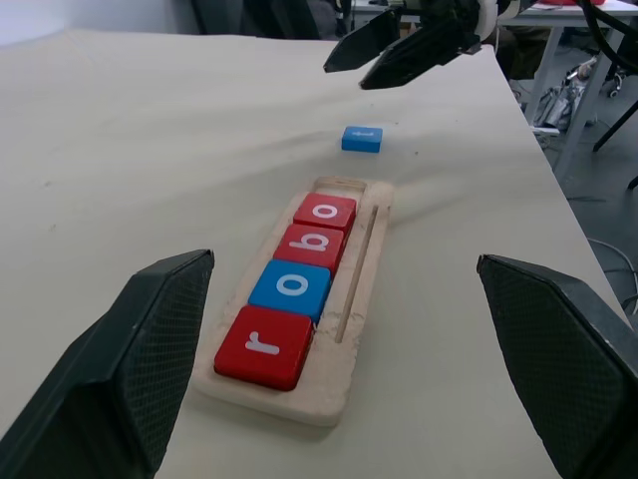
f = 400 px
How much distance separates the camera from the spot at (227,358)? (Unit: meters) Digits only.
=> 0.148
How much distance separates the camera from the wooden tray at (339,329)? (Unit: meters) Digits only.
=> 0.165
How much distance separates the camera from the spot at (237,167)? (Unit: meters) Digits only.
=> 0.313
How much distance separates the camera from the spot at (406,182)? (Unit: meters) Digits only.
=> 0.295
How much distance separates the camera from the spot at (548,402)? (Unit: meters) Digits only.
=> 0.074
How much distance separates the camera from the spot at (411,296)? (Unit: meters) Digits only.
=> 0.200
